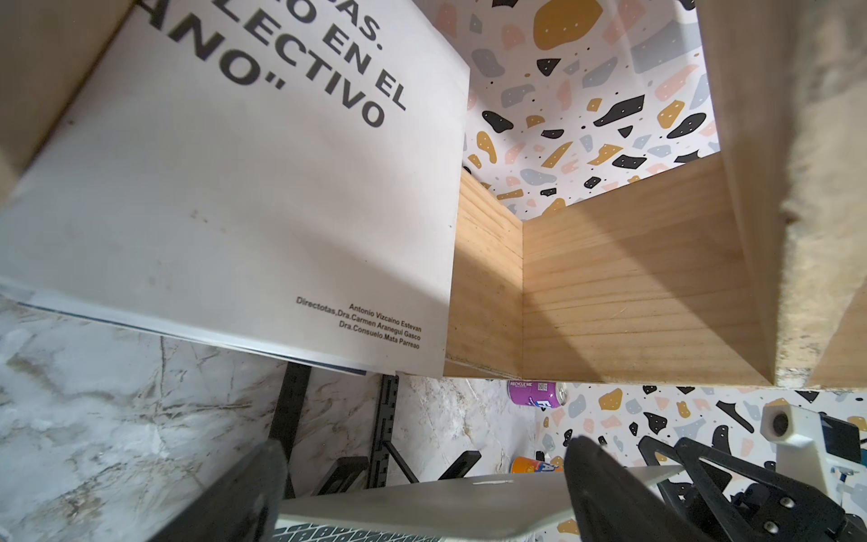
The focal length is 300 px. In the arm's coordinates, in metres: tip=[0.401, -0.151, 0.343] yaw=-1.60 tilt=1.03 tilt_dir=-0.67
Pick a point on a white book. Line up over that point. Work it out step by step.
White book: pixel (224, 188)
Where the gripper would land: (206, 403)
Offset right in the image ≈ -0.059 m (as if seen from straight overhead; perspective puts the point's pixel right of the landing spot)
Offset up in the image ≈ 0.080 m
Image right, in the arm's axes = (cos(yaw), sin(yaw)) = (cos(-1.60), sin(-1.60)) = (-0.029, -1.000)
Image up, in the arm's axes = (-sin(yaw), cos(yaw)) = (1.000, -0.029)
Move = offset right × image right + offset up × image up = -0.059 × (-0.029, -1.000) + 0.080 × (1.000, -0.029) = (0.082, 0.057) m
New position = tip + move = (0.401, -0.151) + (0.082, 0.057) = (0.483, -0.094) m
Length of the move = √(0.082² + 0.057²) = 0.100 m
Lined up to begin with (within 0.02 m)? 0.100 ≥ 0.02, so no
